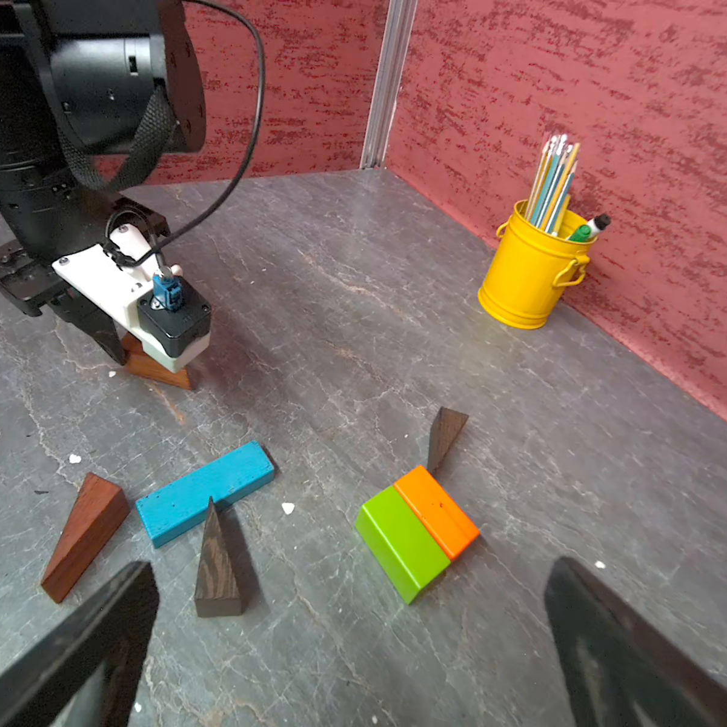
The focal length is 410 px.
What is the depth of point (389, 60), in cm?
74.6
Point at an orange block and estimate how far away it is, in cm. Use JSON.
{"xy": [446, 521], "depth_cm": 28.2}
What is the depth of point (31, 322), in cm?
38.1
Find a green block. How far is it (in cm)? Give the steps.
Position in the image: (410, 556)
Endpoints: (378, 560), (423, 526)
Apparent size = sqrt((423 - 378)**2 + (560 - 526)**2) = 56 px
True size ~ 3.7 cm
Distance from the camera = focal length * true size / apparent size = 410 * 3.7 / 56 = 27.1 cm
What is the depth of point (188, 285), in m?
0.24
